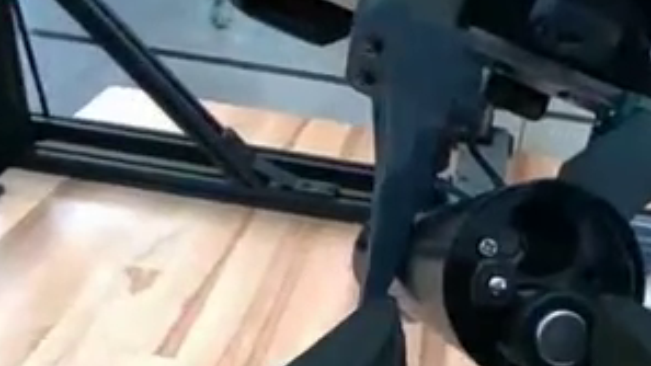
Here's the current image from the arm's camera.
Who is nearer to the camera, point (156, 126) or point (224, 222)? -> point (224, 222)
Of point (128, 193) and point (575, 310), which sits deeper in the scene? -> point (128, 193)
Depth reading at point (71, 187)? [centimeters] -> 65.4
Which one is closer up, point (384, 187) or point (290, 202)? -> point (384, 187)
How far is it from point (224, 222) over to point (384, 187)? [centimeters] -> 44.5
